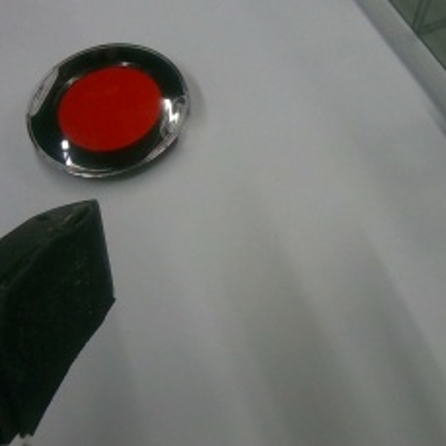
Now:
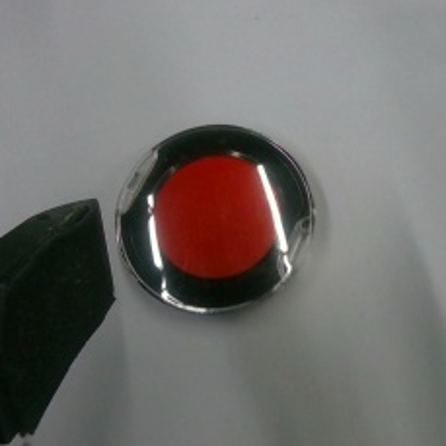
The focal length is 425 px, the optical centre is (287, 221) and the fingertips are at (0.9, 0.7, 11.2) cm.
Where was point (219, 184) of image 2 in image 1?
[112, 85]
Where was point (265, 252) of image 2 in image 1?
[152, 125]
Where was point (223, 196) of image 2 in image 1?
[116, 93]
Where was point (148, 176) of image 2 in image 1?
[52, 87]
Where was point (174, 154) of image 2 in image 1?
[72, 69]
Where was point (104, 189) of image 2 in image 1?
[18, 109]
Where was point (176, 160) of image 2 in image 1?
[74, 74]
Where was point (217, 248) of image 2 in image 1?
[113, 129]
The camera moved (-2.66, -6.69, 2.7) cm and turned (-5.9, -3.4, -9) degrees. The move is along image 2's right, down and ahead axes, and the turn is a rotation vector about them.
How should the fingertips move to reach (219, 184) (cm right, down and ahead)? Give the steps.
In image 1: (112, 85)
Lens distortion: small
Without the rotation = (112, 85) rotated by (5.9, 3.4, 9) degrees = (161, 14)
Parallax in y = 14 - 184 = -170 px
Pixels from centre = 14 - 221 = -207 px
Depth = (focal length * move down - pixels from centre * move ahead) / parallax = (425 * (-6.69) - (-207) * 2.7) / (-170) = (-2843.25 - (-558.9)) / (-170) = -2284.35 / (-170) = 13.4 cm
Right of the camera = (x - centre x) * depth / focal length = (219 - 287) * 13.4 / 425 = -2.1 cm
Down from the camera = (y - centre y) * depth / focal length = (184 - 221) * 13.4 / 425 = -1.2 cm
Offset = (right, down, depth) - fingertips = (-2.1, -1.2, 13.4) - (0.9, 0.7, 11.2) = (-3.0, -1.9, 2.2) cm
If I closed now, would that point be between the fingertips? no
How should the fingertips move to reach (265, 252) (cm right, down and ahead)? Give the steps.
In image 1: (152, 125)
Lens distortion: small
Without the rotation = (152, 125) rotated by (5.9, 3.4, 9) degrees = (196, 61)
Parallax in y = 61 - 252 = -191 px
Pixels from centre = 61 - 221 = -160 px
Depth = (focal length * move down - pixels from centre * move ahead) / parallax = (425 * (-6.69) - (-160) * 2.7) / (-191) = (-2843.25 - (-432)) / (-191) = -2411.25 / (-191) = 12.6 cm
Right of the camera = (x - centre x) * depth / focal length = (265 - 287) * 12.6 / 425 = -0.7 cm
Down from the camera = (y - centre y) * depth / focal length = (252 - 221) * 12.6 / 425 = 0.9 cm
Offset = (right, down, depth) - fingertips = (-0.7, 0.9, 12.6) - (0.9, 0.7, 11.2) = (-1.6, 0.2, 1.4) cm
If I closed now, would that point be between the fingertips? maybe
